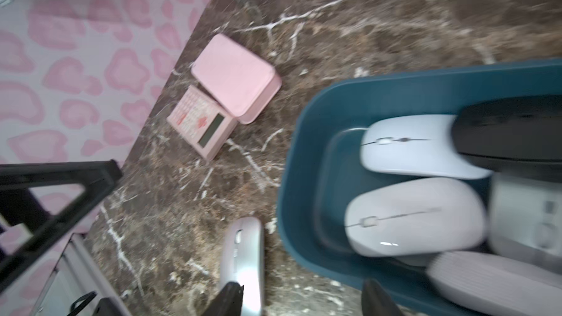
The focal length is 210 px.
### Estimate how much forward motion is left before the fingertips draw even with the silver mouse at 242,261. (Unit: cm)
10.9 cm.

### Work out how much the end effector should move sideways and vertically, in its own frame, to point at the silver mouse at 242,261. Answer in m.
0.064 m to the left / 0.102 m down.

